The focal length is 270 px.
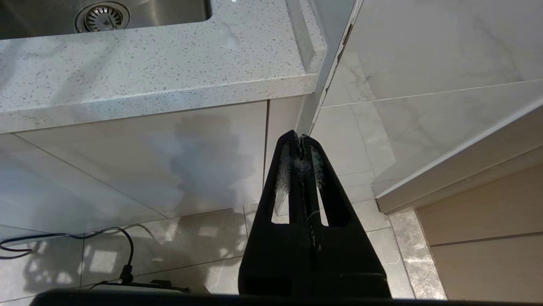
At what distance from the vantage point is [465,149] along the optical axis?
0.56 metres

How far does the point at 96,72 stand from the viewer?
29.7 cm

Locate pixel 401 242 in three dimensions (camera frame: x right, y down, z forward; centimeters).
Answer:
(49.8, 33.4, 102.3)

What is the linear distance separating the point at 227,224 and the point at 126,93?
76.3cm

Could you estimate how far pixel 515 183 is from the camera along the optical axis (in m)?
0.60

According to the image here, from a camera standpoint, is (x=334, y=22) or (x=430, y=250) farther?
(x=430, y=250)

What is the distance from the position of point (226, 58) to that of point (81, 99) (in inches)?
6.28

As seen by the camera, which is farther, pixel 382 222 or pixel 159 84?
pixel 382 222

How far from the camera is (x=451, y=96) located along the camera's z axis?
37.2 cm

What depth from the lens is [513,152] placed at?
0.48 metres

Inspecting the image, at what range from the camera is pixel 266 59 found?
309 millimetres

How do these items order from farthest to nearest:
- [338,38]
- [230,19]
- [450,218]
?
[450,218], [230,19], [338,38]

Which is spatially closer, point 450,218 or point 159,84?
point 159,84

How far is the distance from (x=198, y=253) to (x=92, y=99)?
769mm

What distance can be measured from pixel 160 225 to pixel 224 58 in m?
0.83

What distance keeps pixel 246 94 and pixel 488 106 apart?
38.5 centimetres

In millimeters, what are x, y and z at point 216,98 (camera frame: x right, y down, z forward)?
(-64, -65, 314)

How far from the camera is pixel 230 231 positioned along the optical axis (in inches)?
38.27

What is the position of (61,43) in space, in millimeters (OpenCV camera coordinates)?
(-245, -129, 309)

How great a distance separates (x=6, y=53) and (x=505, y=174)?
88.3 centimetres

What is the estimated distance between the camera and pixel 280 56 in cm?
31.1

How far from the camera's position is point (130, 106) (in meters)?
0.29

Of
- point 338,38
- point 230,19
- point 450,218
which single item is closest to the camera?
point 338,38
